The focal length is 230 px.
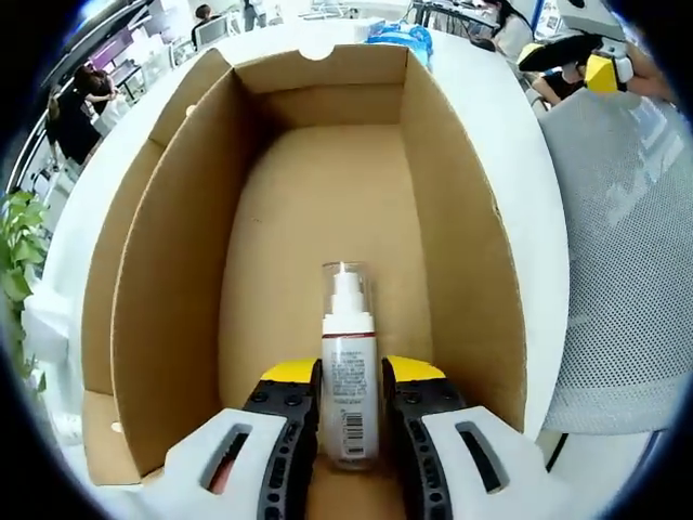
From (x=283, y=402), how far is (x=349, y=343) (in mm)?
44

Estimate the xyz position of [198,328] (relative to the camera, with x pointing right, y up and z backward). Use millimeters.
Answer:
(-101, -46, -118)

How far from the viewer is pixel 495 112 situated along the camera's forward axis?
22.9cm

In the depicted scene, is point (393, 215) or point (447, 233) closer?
point (447, 233)

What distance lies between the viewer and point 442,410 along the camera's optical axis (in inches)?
2.36

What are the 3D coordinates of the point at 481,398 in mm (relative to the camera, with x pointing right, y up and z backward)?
(52, -57, -70)

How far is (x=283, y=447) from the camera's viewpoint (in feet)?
0.15

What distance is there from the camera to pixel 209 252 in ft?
0.45

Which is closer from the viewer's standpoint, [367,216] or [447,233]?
[447,233]

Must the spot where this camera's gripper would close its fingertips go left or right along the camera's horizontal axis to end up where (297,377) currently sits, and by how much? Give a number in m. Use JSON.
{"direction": "left", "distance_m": 0.022}

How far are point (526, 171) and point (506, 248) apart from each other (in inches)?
8.43

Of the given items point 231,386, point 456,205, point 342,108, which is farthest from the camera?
point 342,108

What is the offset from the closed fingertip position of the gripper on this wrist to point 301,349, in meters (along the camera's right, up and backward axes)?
(-0.031, -0.008, -0.010)

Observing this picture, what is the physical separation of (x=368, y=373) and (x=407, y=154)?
0.17 m

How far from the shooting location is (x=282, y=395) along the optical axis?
7.1 centimetres

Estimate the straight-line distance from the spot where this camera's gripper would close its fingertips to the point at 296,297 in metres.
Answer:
0.05

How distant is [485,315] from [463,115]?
261mm

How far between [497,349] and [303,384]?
0.07 m

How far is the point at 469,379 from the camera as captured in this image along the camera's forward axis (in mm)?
83

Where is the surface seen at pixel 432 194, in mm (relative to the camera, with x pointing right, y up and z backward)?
(47, 39, -130)

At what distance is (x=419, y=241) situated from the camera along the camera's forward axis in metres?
0.16

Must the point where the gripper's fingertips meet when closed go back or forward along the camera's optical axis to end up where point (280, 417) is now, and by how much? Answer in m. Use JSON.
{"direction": "back", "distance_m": 0.066}

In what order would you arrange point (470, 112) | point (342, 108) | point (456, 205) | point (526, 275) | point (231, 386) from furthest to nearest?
point (470, 112)
point (342, 108)
point (526, 275)
point (231, 386)
point (456, 205)

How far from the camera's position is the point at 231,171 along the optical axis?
0.16 m

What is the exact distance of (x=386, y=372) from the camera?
0.10 meters

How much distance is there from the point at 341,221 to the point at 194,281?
0.366 ft

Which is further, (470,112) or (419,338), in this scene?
(470,112)
